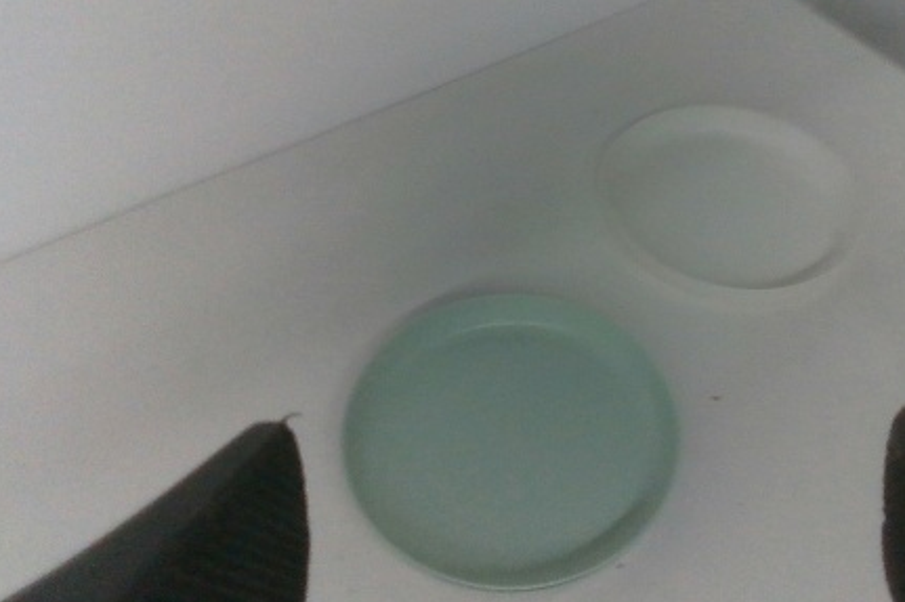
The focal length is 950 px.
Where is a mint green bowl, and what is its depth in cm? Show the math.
Pixel: (513, 435)
Edges: (388, 342), (630, 536)
Apparent span = sqrt((630 - 388)**2 + (536 - 342)**2) = 310 px
Physical span ~ 18.3 cm
Depth = focal length * physical span / apparent span = 950 * 18.3 / 310 = 56.1 cm
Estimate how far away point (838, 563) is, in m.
0.51
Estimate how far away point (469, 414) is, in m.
0.55
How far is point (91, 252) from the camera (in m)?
0.62
